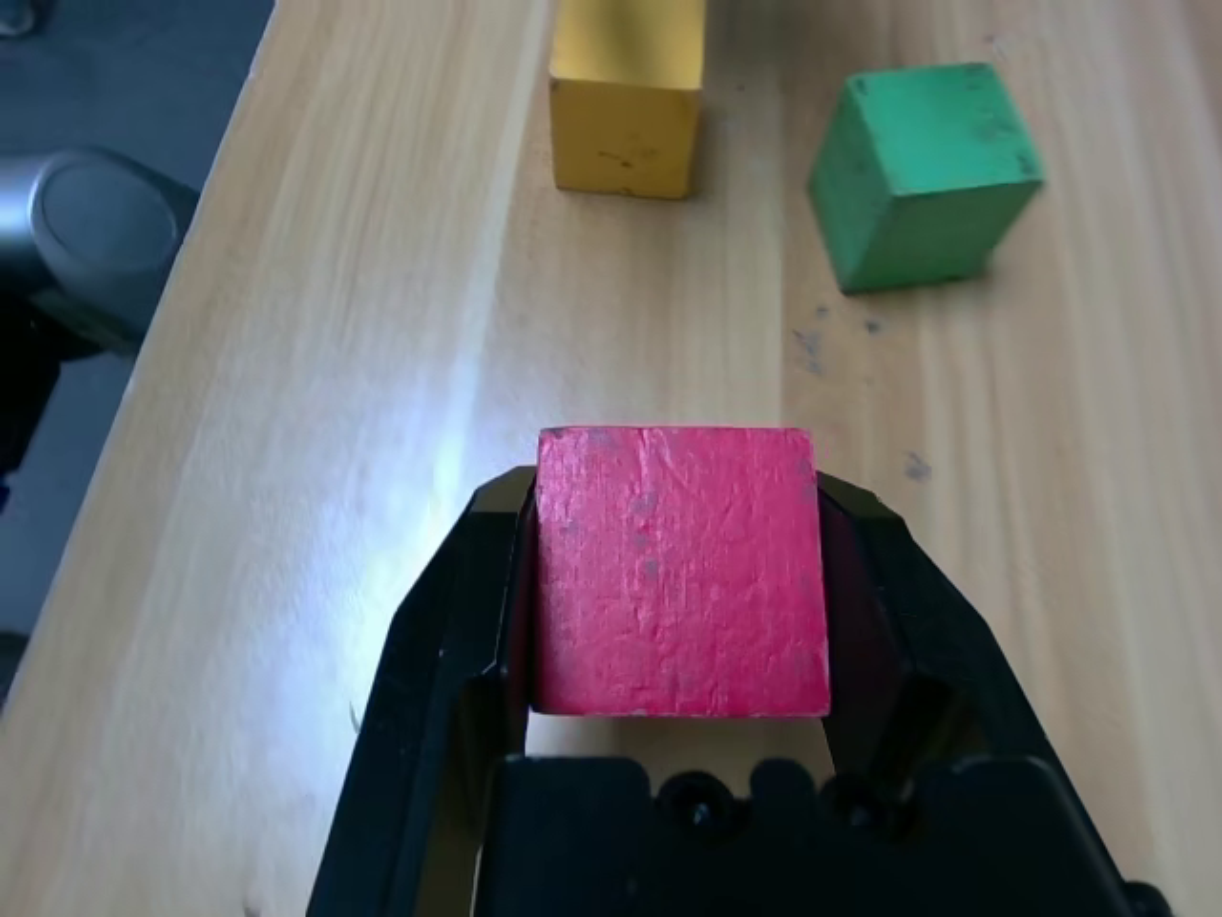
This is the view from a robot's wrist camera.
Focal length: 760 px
7.6 cm: is the red block seen at [680, 564] wider than that? Reply YES or NO.
Answer: NO.
Quick check: width of the green block seen at [927, 170], in cm? Round it.
Answer: About 6 cm.
hey which is further back, the green block seen at [927, 170] or the red block seen at [680, 564]
Answer: The green block.
